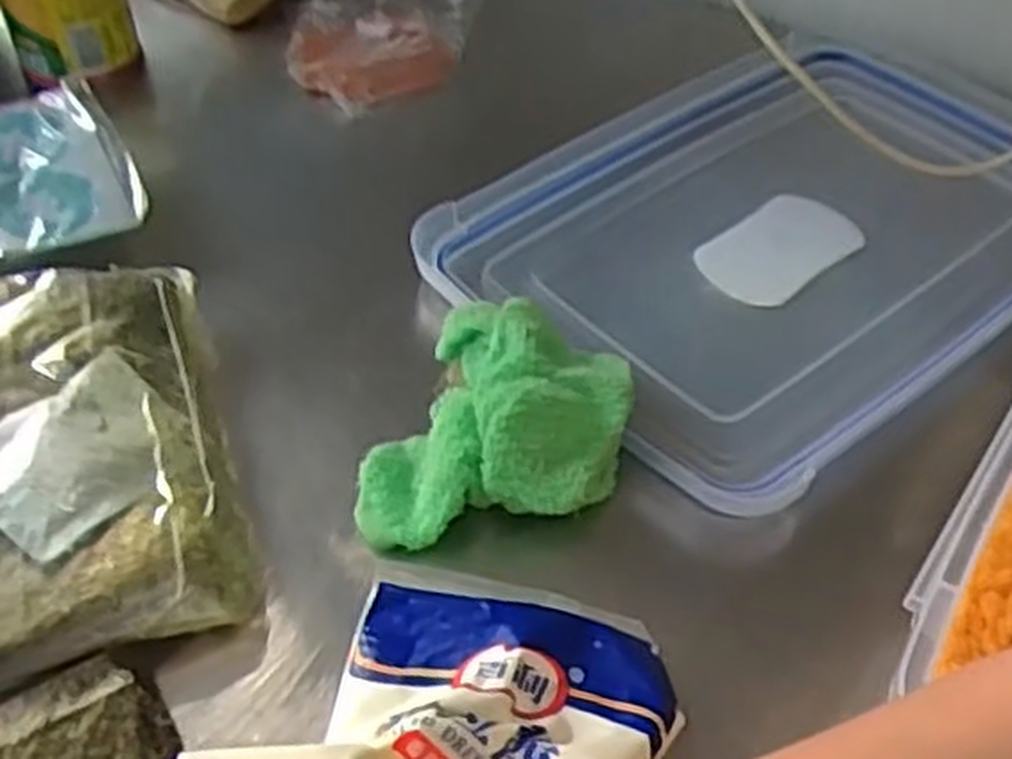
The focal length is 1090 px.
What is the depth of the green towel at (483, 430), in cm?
46.9
